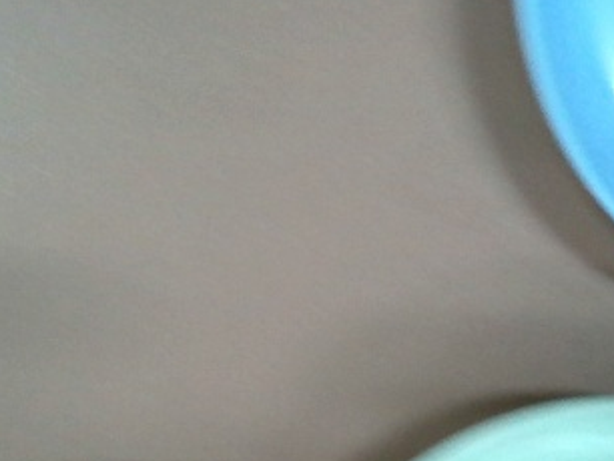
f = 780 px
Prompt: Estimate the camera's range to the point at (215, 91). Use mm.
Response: 231 millimetres

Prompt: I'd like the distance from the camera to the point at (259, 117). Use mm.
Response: 232 millimetres

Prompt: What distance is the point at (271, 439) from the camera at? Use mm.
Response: 232 millimetres

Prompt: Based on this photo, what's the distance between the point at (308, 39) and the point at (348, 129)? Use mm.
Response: 27 millimetres

